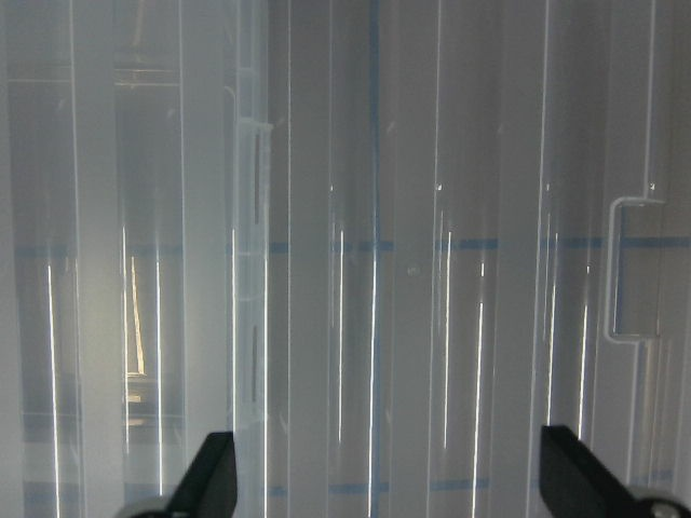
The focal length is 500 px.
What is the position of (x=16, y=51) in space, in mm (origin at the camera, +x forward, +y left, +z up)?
(440, 292, 184)

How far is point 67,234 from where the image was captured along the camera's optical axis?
45.6 centimetres

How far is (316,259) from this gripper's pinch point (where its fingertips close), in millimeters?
325

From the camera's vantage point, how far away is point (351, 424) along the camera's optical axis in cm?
49.3

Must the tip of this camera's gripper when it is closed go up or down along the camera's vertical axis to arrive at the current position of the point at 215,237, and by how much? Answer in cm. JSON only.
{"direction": "up", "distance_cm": 7.7}

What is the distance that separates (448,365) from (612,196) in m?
0.23

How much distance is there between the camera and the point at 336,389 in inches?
19.26

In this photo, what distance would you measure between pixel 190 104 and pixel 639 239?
44.5cm

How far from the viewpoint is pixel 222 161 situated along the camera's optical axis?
0.45m

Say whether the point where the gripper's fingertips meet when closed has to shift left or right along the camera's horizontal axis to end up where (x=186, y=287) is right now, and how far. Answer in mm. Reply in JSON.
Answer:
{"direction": "left", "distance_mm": 160}

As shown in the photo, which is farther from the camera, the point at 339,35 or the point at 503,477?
the point at 503,477

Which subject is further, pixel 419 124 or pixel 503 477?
pixel 503 477

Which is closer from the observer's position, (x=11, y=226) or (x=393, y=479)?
(x=11, y=226)

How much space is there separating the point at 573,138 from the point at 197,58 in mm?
357

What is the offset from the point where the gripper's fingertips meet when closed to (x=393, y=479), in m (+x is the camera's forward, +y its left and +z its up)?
(0.340, -0.034, -0.162)

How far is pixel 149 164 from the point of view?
0.45 m

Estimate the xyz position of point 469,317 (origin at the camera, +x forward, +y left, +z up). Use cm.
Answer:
(49.0, -11.8, -5.7)

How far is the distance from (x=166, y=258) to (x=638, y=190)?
1.491 feet

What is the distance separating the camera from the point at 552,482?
0.449 ft

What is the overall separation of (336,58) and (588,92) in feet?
0.79

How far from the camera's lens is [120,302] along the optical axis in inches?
18.20

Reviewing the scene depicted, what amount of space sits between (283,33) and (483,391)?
39.0cm

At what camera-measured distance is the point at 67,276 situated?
0.46 metres

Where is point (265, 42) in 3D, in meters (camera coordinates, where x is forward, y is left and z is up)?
(0.457, 0.075, 0.197)

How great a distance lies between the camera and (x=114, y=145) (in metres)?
0.45
